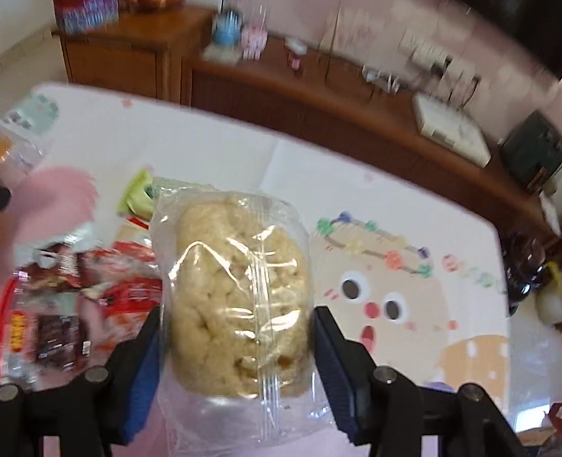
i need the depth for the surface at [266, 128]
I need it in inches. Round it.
~44 in

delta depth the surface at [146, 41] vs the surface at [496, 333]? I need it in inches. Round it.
~19 in

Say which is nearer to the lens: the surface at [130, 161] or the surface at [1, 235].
the surface at [1, 235]

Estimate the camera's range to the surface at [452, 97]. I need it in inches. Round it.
~46 in

